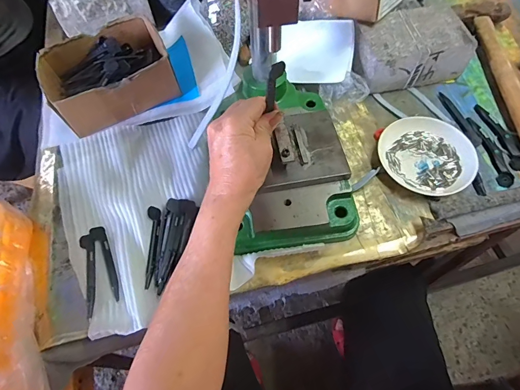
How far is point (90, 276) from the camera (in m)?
0.394
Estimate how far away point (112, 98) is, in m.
0.470
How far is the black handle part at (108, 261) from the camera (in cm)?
40.4
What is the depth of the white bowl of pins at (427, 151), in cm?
46.2
